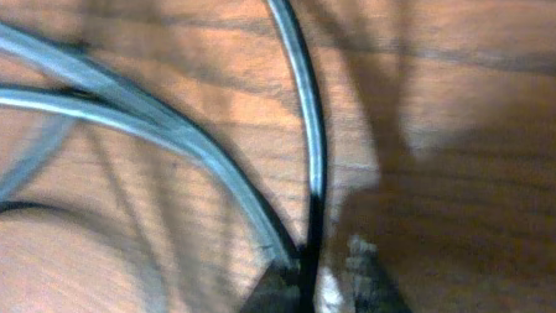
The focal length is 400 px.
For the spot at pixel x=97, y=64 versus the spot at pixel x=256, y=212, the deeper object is the spot at pixel x=97, y=64.
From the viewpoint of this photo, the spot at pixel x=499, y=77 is 3.2 inches away.
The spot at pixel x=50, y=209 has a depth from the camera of 7.8 inches.
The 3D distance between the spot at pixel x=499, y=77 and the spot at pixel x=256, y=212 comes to 2.9 inches.
